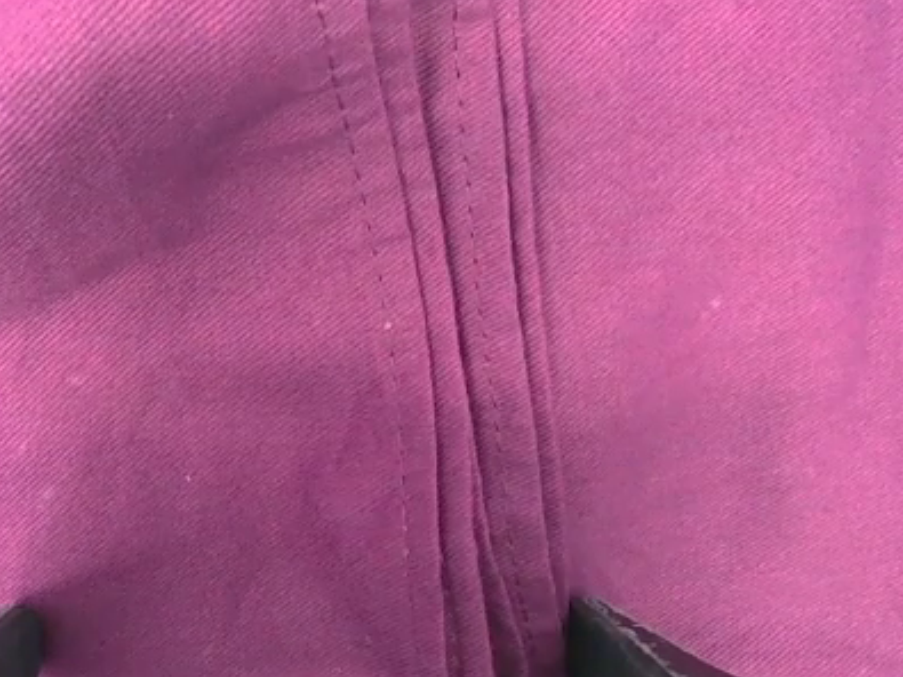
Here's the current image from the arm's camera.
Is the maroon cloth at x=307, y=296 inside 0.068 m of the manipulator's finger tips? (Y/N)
Y
